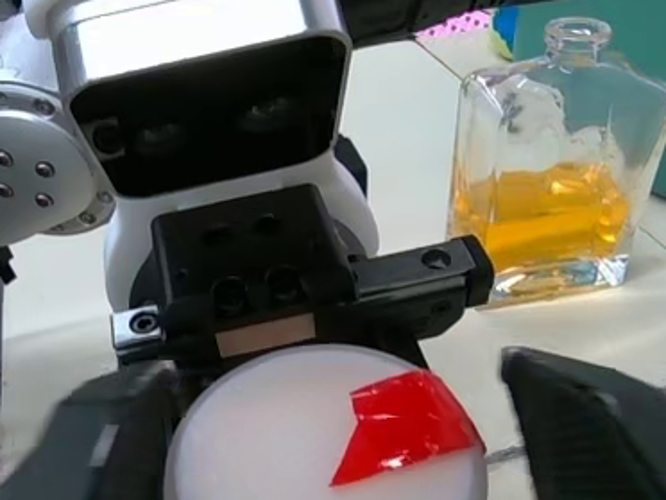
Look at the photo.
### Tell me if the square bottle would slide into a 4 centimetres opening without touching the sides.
nope

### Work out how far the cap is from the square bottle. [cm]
approx. 31.9 centimetres

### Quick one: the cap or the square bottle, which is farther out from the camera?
the square bottle

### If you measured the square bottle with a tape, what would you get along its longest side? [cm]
approx. 14.7 centimetres

